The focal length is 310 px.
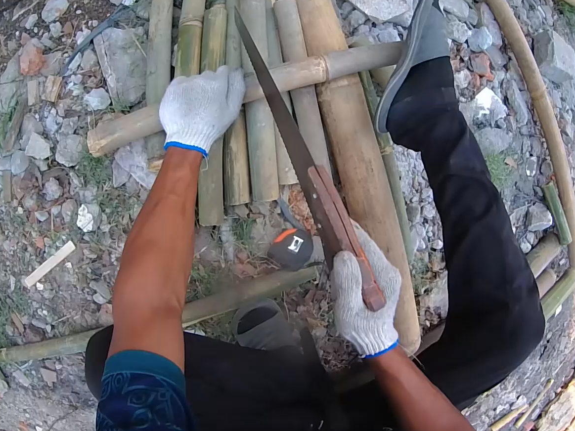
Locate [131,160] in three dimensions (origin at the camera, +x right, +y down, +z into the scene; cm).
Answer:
(-27.0, -9.0, 46.9)

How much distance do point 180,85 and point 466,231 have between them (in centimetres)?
44.0

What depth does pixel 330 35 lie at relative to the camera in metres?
0.452

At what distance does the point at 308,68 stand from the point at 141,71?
30.4 centimetres

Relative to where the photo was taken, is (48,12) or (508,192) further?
(508,192)

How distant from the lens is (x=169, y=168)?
1.165 feet

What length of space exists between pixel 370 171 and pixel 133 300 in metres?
0.411

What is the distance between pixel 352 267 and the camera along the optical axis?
11.79 inches

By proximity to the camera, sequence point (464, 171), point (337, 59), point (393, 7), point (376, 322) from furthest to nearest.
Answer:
point (393, 7) → point (337, 59) → point (464, 171) → point (376, 322)

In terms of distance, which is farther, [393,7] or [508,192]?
[508,192]

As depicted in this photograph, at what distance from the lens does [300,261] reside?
54.4 cm

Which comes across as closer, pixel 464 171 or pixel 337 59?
pixel 464 171

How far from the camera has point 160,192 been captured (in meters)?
0.335

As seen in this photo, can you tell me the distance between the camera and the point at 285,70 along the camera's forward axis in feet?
1.373

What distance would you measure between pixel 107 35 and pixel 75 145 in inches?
8.70

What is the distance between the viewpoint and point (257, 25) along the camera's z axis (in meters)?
0.426

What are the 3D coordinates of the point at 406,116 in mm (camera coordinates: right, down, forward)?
(178, -143, 411)

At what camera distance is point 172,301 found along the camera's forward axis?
0.902ft

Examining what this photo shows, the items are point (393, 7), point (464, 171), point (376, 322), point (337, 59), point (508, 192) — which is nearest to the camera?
point (376, 322)

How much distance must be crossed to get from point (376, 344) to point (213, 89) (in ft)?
1.241

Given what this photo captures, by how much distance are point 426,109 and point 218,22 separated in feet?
1.208

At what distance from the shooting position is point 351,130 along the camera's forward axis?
489 mm

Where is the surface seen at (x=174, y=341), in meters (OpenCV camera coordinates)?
(-0.101, 0.117, 0.247)
